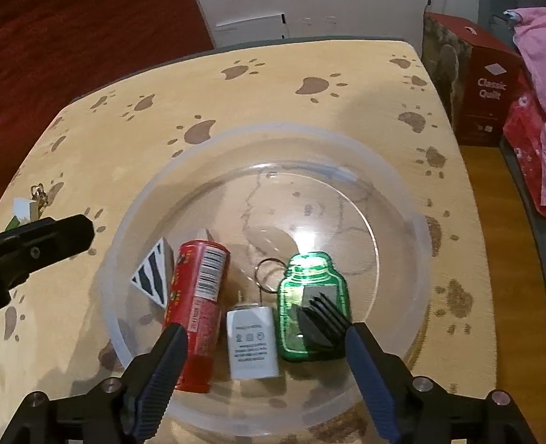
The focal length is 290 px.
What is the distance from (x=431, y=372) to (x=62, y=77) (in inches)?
36.22

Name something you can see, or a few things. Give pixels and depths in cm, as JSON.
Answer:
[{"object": "white charger", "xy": [252, 341], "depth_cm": 15.3}, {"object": "red can", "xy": [199, 297], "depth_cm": 15.5}, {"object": "green bottle-shaped keychain", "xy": [309, 292], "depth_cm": 16.1}, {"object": "red box", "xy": [485, 104], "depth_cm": 92.6}, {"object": "black comb attachment", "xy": [323, 325], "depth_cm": 14.1}]

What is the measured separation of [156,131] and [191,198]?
14.3 cm

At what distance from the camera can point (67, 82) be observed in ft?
1.878

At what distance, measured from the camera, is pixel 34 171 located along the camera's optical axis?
1.326ft

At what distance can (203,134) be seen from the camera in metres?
0.303

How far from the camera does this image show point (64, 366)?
18.6 cm

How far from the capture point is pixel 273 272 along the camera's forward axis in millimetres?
197

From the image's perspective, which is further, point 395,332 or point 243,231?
point 243,231

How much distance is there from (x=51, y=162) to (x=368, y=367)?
54.5 centimetres

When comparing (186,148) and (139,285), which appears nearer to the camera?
(139,285)

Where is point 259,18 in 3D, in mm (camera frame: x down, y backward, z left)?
(-1153, -1336, 71)

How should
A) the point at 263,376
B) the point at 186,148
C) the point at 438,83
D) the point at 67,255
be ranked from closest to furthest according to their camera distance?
1. the point at 67,255
2. the point at 263,376
3. the point at 186,148
4. the point at 438,83

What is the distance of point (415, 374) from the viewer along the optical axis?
0.141 meters

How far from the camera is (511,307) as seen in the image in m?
0.690

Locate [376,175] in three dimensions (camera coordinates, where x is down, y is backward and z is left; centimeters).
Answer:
(-3.7, -21.2, -8.0)

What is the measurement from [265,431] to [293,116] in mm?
275

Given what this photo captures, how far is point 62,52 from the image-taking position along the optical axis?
52.7 centimetres
